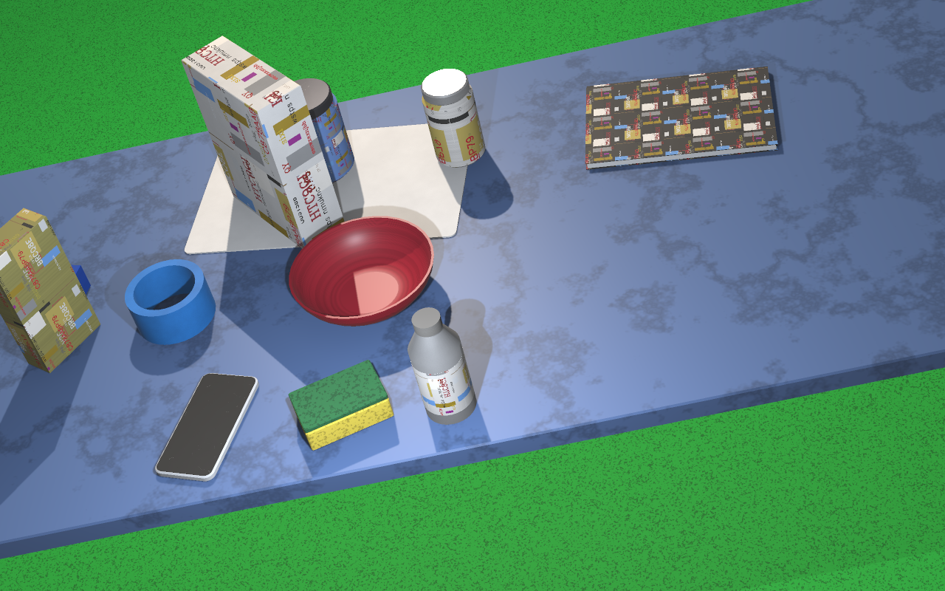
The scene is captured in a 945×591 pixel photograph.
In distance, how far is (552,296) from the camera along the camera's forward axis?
1712mm

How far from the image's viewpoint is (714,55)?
78.14 inches

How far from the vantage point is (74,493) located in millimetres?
1629

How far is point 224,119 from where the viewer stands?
1.80 metres

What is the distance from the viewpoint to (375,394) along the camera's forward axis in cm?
160.3

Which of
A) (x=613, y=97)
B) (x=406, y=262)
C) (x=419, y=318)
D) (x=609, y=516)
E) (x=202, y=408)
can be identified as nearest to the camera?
(x=419, y=318)

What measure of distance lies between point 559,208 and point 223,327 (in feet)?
1.41

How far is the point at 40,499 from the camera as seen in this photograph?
1631mm

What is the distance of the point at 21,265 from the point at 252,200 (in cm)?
32.2

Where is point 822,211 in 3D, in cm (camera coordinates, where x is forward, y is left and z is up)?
(173.1, -40.5, 9.7)

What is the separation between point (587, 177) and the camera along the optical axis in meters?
1.85

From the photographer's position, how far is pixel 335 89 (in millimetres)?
3695

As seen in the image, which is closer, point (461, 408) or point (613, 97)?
point (461, 408)

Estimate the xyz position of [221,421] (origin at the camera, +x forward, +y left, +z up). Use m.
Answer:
(1.655, 0.279, -0.140)

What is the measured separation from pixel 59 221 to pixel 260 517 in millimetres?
931

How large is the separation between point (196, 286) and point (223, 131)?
0.664ft

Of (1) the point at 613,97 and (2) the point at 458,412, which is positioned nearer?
(2) the point at 458,412
